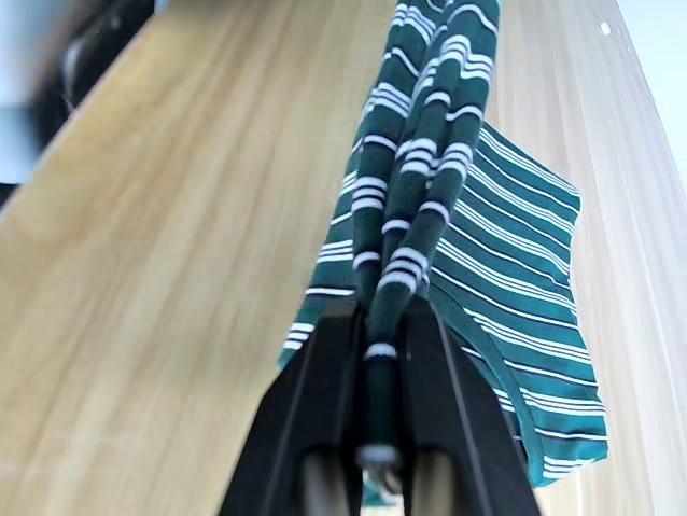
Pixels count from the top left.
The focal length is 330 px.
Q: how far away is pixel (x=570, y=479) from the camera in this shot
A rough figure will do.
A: I'd estimate 20cm.
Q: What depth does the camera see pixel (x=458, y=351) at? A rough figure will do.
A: Somewhere near 6cm.
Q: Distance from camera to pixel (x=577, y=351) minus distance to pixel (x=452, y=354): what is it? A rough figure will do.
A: Pixel (x=577, y=351) is farther by 16cm.
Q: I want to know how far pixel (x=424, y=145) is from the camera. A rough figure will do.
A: The depth is 9cm.
